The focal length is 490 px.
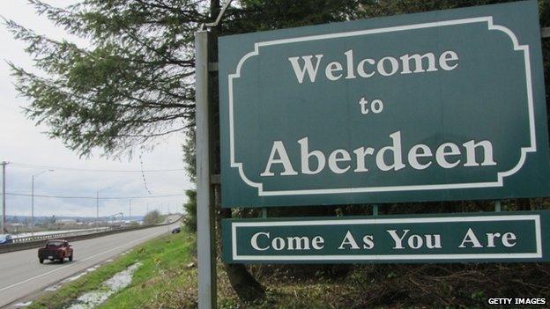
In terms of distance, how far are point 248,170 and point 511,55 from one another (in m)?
2.34

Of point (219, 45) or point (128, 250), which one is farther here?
point (128, 250)

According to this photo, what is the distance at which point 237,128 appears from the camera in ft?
14.5

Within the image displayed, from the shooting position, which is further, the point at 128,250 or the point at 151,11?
the point at 128,250

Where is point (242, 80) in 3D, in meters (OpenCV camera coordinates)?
(-0.29, -0.67, 4.45)

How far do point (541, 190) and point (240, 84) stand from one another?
261cm

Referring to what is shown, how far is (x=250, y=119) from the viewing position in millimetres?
4406

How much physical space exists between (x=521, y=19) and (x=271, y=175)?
2.38 meters

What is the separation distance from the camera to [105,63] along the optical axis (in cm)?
809

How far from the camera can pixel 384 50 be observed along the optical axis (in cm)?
416

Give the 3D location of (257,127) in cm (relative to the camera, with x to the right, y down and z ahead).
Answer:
(-15, -24, 438)

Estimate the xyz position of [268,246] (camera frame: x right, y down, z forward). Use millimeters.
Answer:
(-57, 800, 4266)

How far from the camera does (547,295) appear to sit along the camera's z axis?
17.8ft

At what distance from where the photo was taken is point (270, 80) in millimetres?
4395

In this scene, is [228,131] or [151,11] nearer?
[228,131]

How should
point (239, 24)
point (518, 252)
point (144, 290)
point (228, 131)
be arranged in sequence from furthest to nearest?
point (144, 290) → point (239, 24) → point (228, 131) → point (518, 252)

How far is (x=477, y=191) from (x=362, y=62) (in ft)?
4.62

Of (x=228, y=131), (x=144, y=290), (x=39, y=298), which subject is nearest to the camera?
(x=228, y=131)

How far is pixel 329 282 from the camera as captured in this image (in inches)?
335

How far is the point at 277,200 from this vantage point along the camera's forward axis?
429 centimetres

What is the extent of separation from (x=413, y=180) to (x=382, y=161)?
0.29m

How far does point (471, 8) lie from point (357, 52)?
3.18 feet

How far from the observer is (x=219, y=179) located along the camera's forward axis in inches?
176
